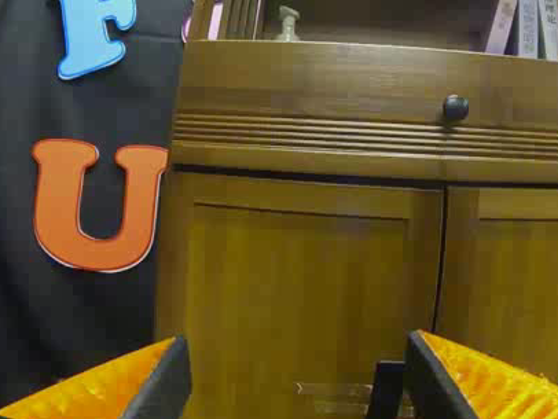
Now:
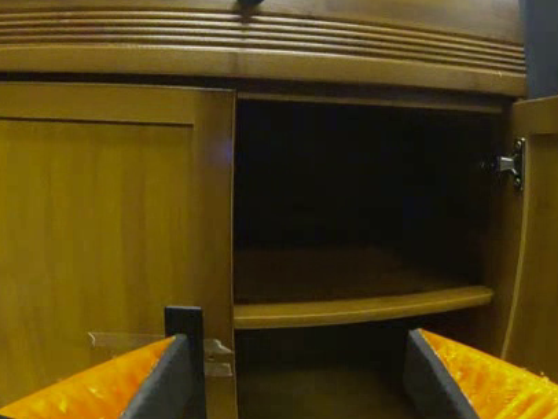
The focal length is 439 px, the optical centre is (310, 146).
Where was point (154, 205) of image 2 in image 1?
[373, 284]
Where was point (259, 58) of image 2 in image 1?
[461, 164]
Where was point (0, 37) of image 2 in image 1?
[234, 138]
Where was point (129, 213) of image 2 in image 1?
[351, 290]
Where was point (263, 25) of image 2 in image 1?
[463, 135]
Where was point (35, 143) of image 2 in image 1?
[271, 231]
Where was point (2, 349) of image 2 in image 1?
[204, 399]
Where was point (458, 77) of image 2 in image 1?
out of view
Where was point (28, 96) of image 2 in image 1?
[266, 192]
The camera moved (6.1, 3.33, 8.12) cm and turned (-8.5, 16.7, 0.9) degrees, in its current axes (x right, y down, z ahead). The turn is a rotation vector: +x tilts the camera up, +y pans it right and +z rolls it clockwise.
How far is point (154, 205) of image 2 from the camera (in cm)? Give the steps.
Same point in image 1: (373, 284)
Lens distortion: too large to triangulate
Depth ~ 30.9 cm
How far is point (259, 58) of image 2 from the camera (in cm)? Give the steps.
Same point in image 1: (461, 164)
Lens distortion: too large to triangulate
Depth ~ 31.8 cm
